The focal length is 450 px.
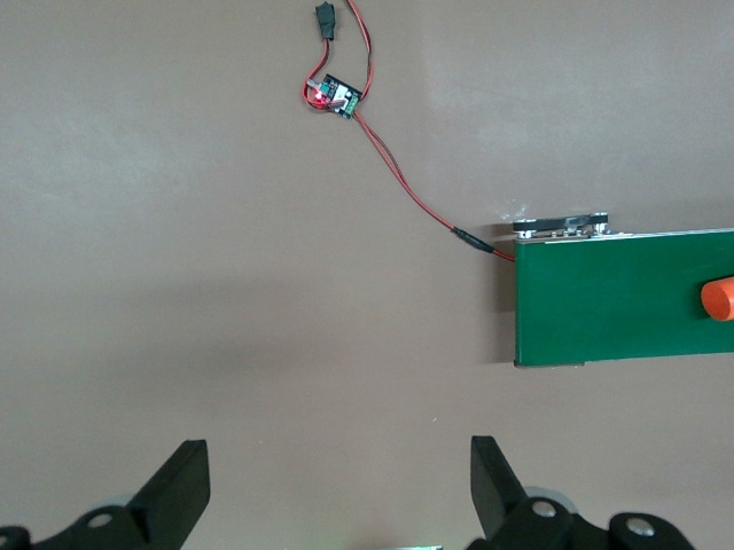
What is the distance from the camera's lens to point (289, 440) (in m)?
0.634

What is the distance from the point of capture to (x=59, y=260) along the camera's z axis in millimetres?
584

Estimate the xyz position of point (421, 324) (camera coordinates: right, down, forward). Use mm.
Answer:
(68, 60, 600)

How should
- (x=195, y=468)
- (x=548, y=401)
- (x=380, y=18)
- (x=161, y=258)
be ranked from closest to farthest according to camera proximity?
(x=195, y=468) → (x=380, y=18) → (x=161, y=258) → (x=548, y=401)

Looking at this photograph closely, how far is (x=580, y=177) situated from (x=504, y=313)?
20.0cm

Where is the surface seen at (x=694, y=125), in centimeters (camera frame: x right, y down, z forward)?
(40.3, -19.3, 54.9)

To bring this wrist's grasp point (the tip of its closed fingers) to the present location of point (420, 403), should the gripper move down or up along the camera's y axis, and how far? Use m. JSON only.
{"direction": "down", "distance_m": 0.111}

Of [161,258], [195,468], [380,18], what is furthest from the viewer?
[161,258]

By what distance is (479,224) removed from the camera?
22.57 inches

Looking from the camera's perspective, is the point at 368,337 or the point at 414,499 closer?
the point at 368,337

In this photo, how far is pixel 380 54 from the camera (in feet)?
1.752

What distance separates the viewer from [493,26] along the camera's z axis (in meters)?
0.528

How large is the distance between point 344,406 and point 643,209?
476 millimetres

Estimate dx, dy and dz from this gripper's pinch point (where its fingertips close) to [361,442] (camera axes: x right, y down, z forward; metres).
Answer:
(-0.002, 0.171, 0.470)

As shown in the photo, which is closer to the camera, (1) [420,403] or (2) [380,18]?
(2) [380,18]

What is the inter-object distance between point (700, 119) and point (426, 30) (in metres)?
0.358

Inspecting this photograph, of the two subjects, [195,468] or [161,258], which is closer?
[195,468]

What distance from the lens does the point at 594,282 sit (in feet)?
1.692

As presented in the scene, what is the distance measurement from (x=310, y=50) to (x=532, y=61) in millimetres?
270

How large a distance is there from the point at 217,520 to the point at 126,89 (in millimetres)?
611

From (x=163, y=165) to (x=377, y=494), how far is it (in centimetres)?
54.3

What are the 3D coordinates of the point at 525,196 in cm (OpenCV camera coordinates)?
(19.8, -10.7, 56.7)

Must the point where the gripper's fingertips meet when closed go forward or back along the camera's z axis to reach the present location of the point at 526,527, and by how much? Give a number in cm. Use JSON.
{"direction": "back", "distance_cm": 6.6}

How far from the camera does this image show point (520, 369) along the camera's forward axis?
2.009 ft

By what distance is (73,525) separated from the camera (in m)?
0.103

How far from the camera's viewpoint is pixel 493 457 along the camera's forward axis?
0.130 metres

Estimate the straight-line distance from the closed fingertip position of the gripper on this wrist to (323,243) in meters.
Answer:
0.432
